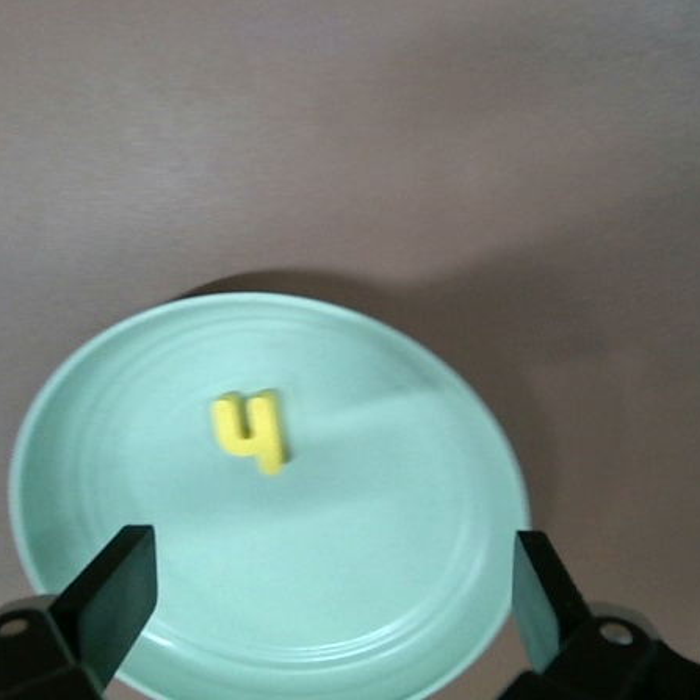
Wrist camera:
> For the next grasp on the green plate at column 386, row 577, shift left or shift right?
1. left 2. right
2
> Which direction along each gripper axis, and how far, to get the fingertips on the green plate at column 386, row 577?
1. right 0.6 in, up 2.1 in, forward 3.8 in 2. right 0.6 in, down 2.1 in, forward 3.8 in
2
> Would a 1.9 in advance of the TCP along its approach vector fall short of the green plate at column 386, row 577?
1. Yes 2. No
1
